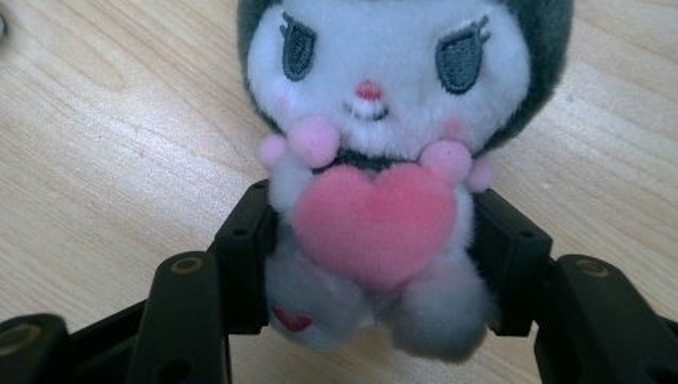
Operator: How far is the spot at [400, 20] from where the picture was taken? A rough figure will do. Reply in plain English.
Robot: The spot at [400, 20] appears at a camera distance of 7 cm.
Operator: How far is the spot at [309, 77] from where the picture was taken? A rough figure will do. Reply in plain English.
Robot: The spot at [309, 77] appears at a camera distance of 7 cm.
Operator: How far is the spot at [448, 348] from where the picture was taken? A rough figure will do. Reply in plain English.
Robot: The spot at [448, 348] appears at a camera distance of 7 cm.
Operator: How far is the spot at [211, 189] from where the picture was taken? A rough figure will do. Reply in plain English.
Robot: The spot at [211, 189] appears at a camera distance of 11 cm.
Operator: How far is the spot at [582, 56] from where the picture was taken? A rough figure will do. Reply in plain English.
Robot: The spot at [582, 56] appears at a camera distance of 11 cm.
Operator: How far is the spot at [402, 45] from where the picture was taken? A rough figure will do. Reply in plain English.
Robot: The spot at [402, 45] appears at a camera distance of 7 cm.
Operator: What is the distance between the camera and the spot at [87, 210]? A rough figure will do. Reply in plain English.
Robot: The spot at [87, 210] appears at a camera distance of 12 cm.
